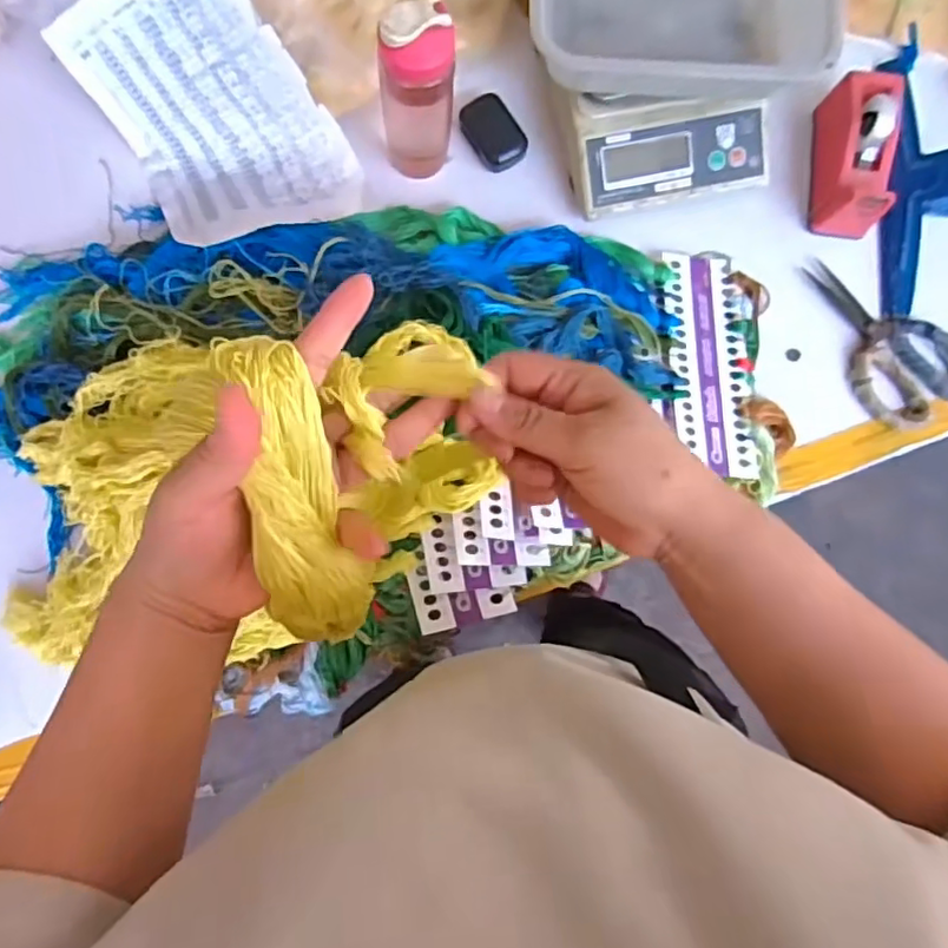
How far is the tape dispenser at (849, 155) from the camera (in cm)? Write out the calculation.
Endpoints: (862, 71), (847, 239)
Real size ≈ 17.6 cm
Size in the image = √((862 - 847)² + (239 - 71)²) = 169 px
Focal length ≈ 680 px
Depth = focal length · real size / size in the image = 680 · 17.6 / 169 = 70.8 cm
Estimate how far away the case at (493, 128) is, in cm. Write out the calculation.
Endpoints: (471, 100), (514, 165)
Real size ≈ 8.3 cm
Size in the image = √((514 - 471)² + (165 - 100)²) = 78 px
Depth = focal length · real size / size in the image = 680 · 8.3 / 78 = 72.4 cm
